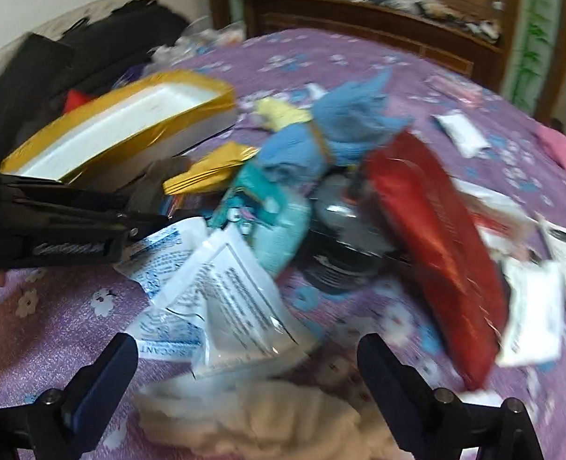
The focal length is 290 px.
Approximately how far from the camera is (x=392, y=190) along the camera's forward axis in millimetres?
118

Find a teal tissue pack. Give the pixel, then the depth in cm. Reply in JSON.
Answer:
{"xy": [274, 228], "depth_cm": 14.0}

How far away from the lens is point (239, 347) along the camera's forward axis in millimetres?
126

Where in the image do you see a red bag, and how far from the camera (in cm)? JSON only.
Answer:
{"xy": [442, 242], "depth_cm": 12.1}

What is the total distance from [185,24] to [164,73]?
3.960 ft

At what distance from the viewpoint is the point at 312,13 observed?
1.001 m

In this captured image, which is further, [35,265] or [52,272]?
[52,272]

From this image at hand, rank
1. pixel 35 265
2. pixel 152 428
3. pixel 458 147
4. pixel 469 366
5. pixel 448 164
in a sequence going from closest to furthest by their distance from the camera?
pixel 35 265 < pixel 152 428 < pixel 469 366 < pixel 448 164 < pixel 458 147

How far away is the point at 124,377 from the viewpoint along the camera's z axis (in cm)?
8.4

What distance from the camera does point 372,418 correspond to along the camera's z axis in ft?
0.408

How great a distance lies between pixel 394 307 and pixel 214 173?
13.9 centimetres

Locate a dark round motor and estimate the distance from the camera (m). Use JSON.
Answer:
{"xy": [339, 242], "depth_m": 0.137}

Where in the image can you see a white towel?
[278,425]

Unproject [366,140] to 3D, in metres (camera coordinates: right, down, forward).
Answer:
(0.041, -0.043, 0.131)

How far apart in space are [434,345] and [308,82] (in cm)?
38.4

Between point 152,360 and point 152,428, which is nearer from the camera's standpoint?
point 152,428

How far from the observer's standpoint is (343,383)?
0.136 meters

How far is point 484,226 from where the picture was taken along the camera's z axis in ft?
0.527

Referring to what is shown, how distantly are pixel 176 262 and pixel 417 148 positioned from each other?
0.151 m

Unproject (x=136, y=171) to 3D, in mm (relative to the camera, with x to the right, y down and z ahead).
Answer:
(-135, -57, 240)

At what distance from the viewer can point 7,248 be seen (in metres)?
0.070
